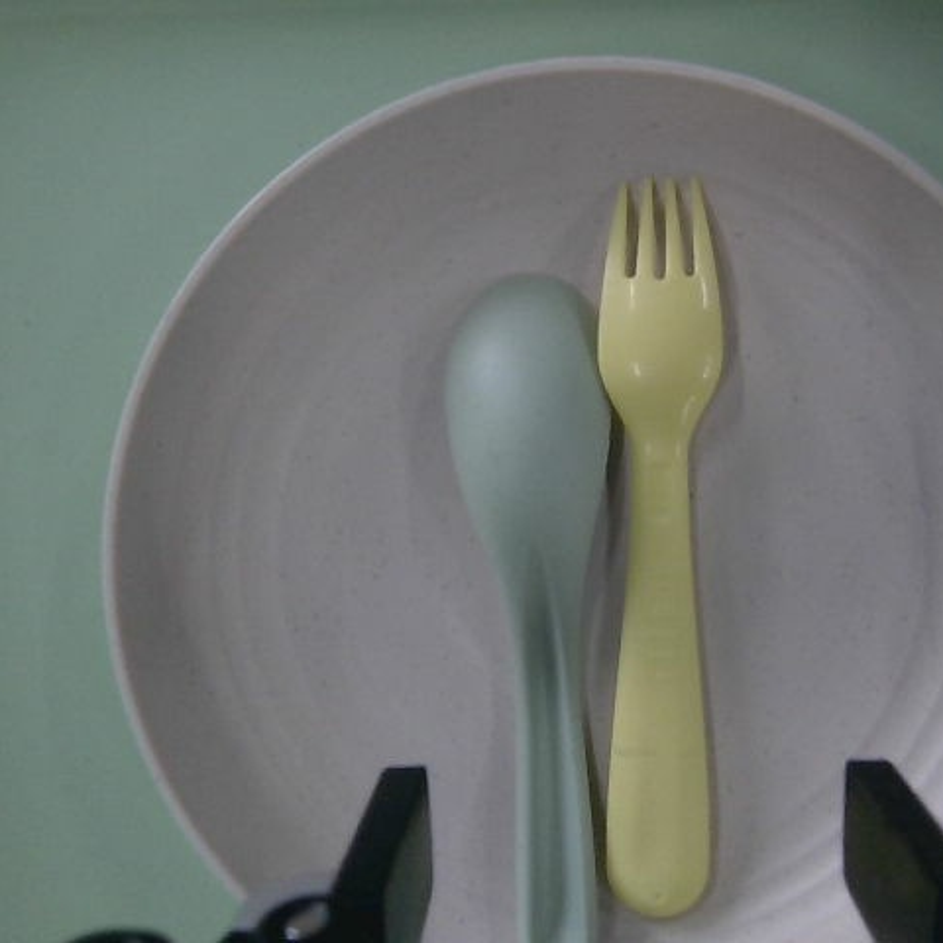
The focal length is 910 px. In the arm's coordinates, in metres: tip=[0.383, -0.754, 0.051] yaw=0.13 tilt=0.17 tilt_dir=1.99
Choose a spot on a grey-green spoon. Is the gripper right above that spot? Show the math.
Grey-green spoon: at (533, 492)
Spot straight below the gripper: (632, 757)
Offset right in the image ≈ -0.019 m
Offset up in the image ≈ 0.057 m
Image right, in the arm's axes = (cos(yaw), sin(yaw)) = (cos(0.13), sin(0.13)) = (0.992, 0.130)
Image up, in the arm's axes = (-sin(yaw), cos(yaw)) = (-0.130, 0.992)
Move = offset right · image right + offset up · image up = -0.019 · (0.992, 0.130) + 0.057 · (-0.130, 0.992) = (-0.026, 0.054) m
Goal = tip + move = (0.383, -0.754) + (-0.026, 0.054) = (0.357, -0.700) m
Distance to move = √((-0.026)² + 0.054²) = 0.060 m
Lined up (within 0.02 m)? 0.060 ≥ 0.02, so no
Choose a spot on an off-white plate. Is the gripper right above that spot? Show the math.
Off-white plate: at (896, 509)
Spot straight below the gripper: (632, 757)
Offset right in the image ≈ 0.061 m
Offset up in the image ≈ 0.051 m
Image right, in the arm's axes = (cos(yaw), sin(yaw)) = (cos(0.13), sin(0.13)) = (0.992, 0.130)
Image up, in the arm's axes = (-sin(yaw), cos(yaw)) = (-0.130, 0.992)
Move = offset right · image right + offset up · image up = 0.061 · (0.992, 0.130) + 0.051 · (-0.130, 0.992) = (0.054, 0.059) m
Goal = tip + move = (0.383, -0.754) + (0.054, 0.059) = (0.437, -0.695) m
Distance to move = √(0.054² + 0.059²) = 0.080 m
Lined up (within 0.02 m)? 0.080 ≥ 0.02, so no
